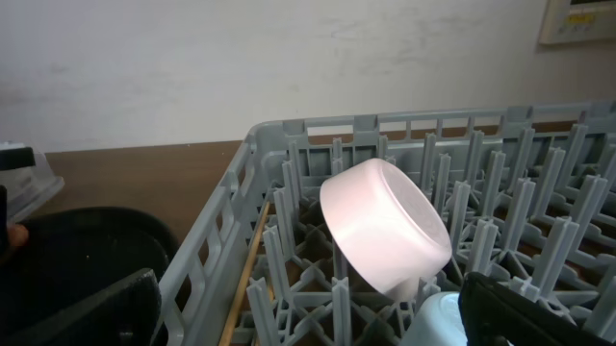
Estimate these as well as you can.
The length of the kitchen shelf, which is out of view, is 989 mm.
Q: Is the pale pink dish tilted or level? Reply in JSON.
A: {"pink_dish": "tilted"}
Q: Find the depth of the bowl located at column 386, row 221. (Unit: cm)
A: approx. 21.2 cm
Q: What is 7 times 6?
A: Seven times six is 42.
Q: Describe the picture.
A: A pale pink dish rests at an angle among the prongs of a plastic dish rack, with another light-coloured dish below it, a round black object to the left and a pale wall behind.
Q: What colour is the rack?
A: The rack is grey.
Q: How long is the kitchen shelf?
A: It is 989 mm long.
